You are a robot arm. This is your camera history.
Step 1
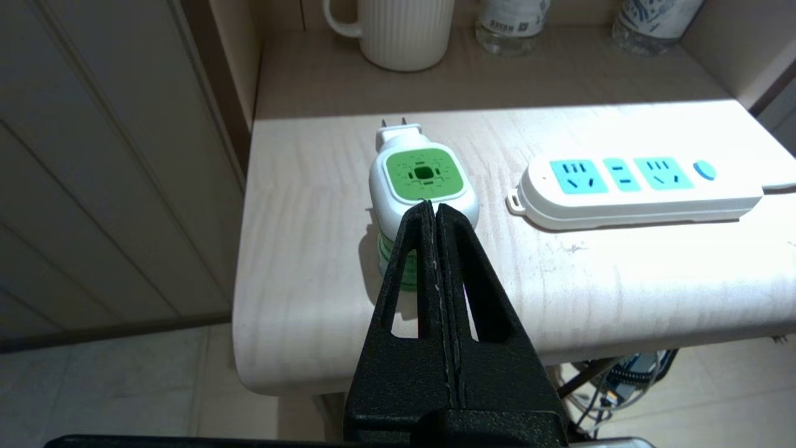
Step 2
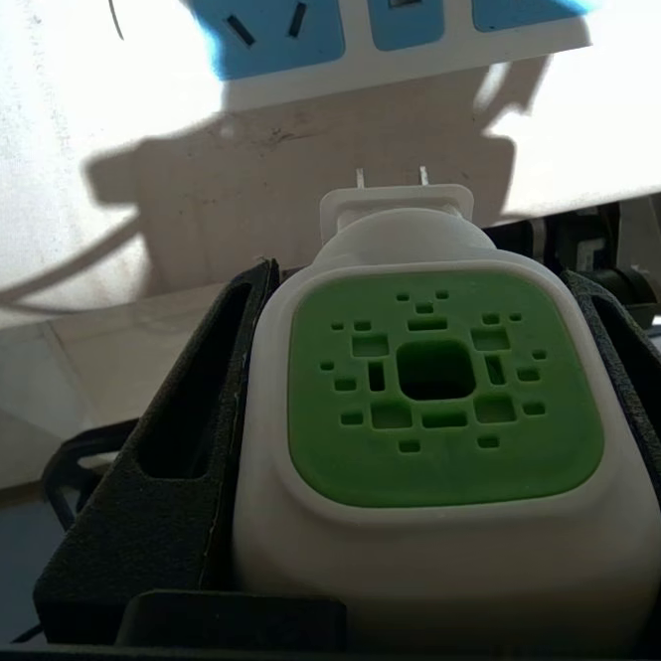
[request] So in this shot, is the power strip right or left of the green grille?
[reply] left
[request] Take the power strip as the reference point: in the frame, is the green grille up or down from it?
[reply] down
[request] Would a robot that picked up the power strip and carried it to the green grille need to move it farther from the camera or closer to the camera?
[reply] closer
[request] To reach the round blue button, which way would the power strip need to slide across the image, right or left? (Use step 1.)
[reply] right
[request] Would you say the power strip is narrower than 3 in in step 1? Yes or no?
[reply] yes
